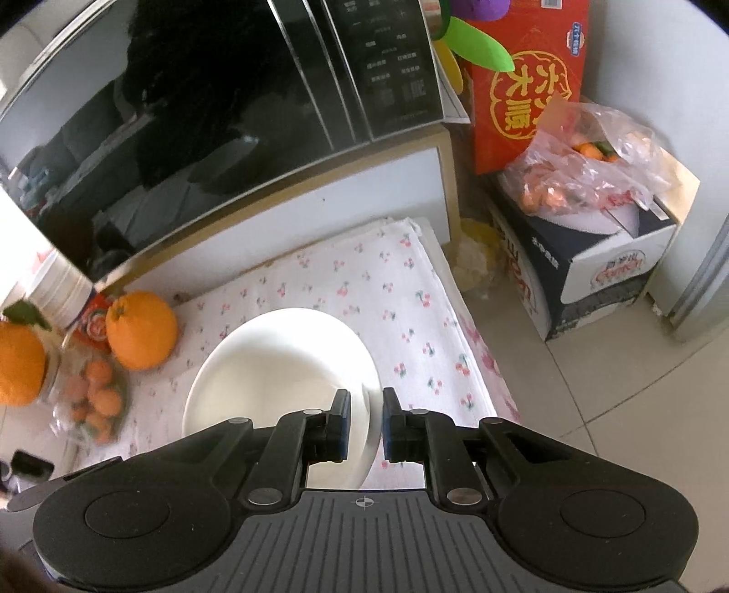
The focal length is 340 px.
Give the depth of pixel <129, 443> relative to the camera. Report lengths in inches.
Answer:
Estimated at 12.6 inches.
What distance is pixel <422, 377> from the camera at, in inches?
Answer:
I'd say 11.1 inches.
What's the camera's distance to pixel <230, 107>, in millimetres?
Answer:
About 233 millimetres.
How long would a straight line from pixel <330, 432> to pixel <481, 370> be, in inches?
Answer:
roughly 8.2 inches
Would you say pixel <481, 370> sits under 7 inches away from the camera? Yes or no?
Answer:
No
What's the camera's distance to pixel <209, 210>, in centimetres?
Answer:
The camera is 30.2 centimetres from pixel <209, 210>.
